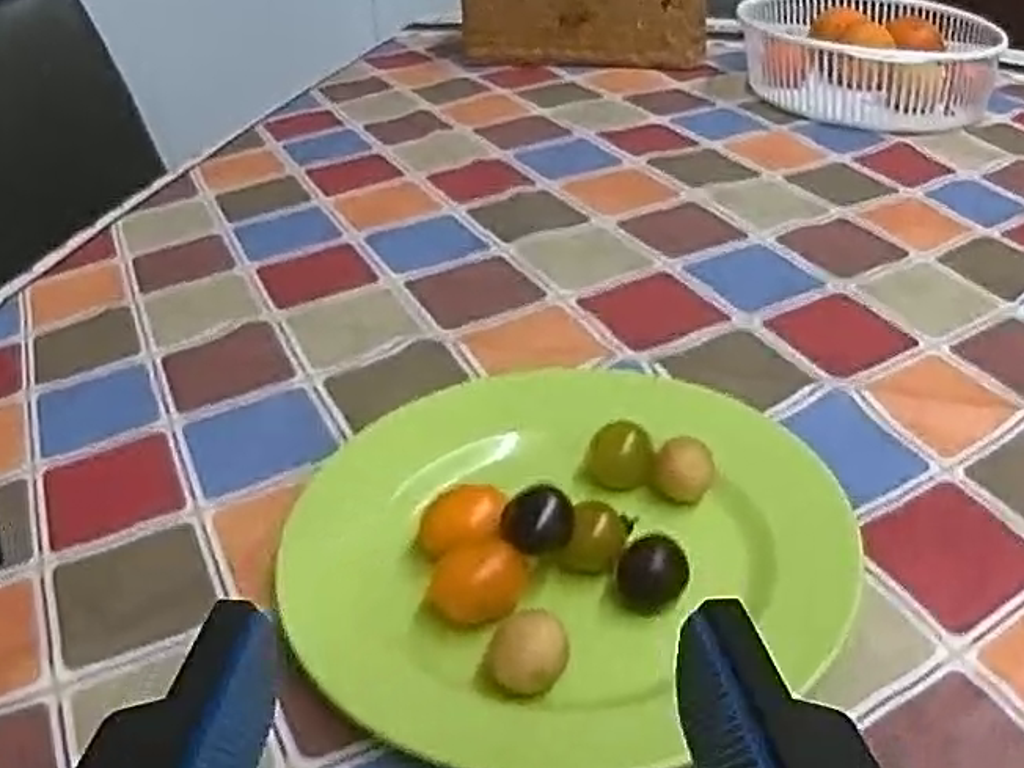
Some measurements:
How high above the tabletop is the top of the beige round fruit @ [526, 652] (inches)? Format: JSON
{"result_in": 1.1}
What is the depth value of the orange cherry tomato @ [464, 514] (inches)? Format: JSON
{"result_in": 13.9}
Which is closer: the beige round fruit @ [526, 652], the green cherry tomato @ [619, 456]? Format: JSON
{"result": "beige round fruit"}
